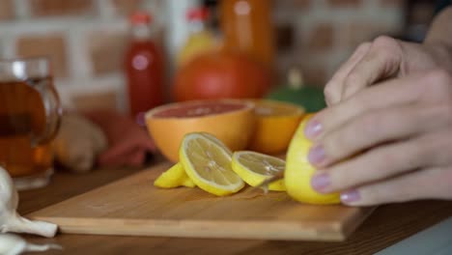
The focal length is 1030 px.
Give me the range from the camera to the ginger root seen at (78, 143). About 1.144m.
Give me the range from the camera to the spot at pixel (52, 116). About 1.087m.
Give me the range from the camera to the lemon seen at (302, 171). About 0.886m.
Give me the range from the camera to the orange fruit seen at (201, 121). About 1.072m.
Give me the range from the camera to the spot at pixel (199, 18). About 1.461m.
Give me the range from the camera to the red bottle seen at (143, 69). About 1.434m.
